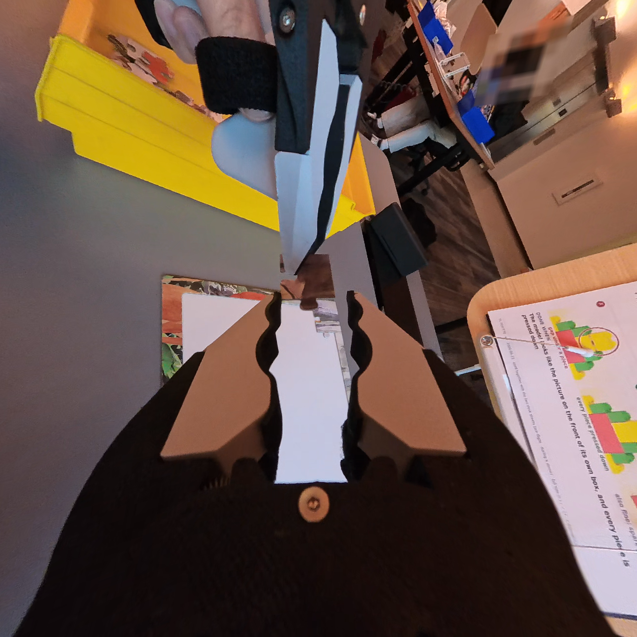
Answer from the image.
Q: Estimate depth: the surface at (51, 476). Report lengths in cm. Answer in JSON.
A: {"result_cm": 16.2}
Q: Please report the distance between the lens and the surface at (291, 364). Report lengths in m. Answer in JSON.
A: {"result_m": 0.299}
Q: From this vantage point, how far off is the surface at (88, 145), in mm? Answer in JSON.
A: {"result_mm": 220}
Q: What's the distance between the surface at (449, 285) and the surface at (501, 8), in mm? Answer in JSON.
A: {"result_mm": 1859}
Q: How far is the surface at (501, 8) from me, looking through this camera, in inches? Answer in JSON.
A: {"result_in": 61.2}
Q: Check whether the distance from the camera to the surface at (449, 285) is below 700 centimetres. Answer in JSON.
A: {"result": true}
